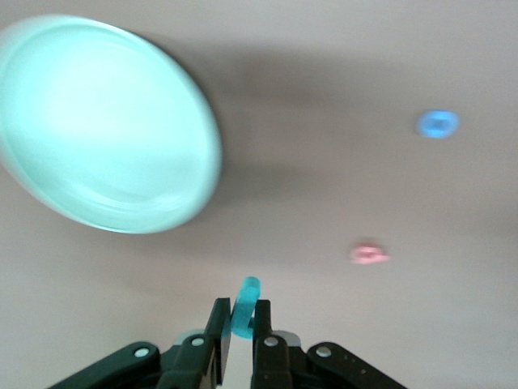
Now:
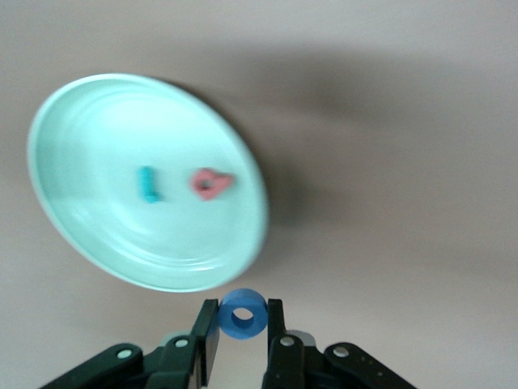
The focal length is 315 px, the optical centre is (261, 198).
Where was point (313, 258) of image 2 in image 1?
[259, 192]
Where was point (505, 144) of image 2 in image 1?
[400, 77]
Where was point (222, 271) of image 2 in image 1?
[180, 207]
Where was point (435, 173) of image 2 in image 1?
[350, 105]
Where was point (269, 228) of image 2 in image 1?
[219, 166]
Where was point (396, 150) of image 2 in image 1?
[317, 86]
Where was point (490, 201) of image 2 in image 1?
[395, 127]
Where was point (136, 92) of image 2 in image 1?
[86, 40]
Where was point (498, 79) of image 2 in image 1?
[388, 21]
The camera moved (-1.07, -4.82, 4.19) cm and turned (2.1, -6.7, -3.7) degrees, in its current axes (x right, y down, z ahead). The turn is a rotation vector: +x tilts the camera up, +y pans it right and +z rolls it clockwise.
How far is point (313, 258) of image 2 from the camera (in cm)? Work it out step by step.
Same point in image 1: (259, 192)
Lens distortion: small
Corrected for the turn = (259, 192) rotated by (-2.1, 6.7, 3.7) degrees = (296, 205)
Parallax in y = 205 − 258 = -53 px
Pixels from centre = 205 − 198 = 7 px
Depth = (focal length × move down − pixels from centre × move ahead) / parallax = (315 × (-4.82) − 7 × 4.19) / (-53) = (-1518.3 − 29.33) / (-53) = -1547.63 / (-53) = 29.2 cm
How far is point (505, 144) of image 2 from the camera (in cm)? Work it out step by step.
Same point in image 1: (400, 77)
Lens distortion: small
Corrected for the turn = (400, 77) rotated by (-2.1, 6.7, 3.7) degrees = (452, 94)
Parallax in x = 452 − 505 = -53 px
Pixels from centre = 452 − 261 = 191 px
Depth = (focal length × move right − pixels from centre × move ahead) / parallax = (315 × (-1.07) − 191 × 4.19) / (-53) = (-337.05 − 800.29) / (-53) = -1137.34 / (-53) = 21.5 cm
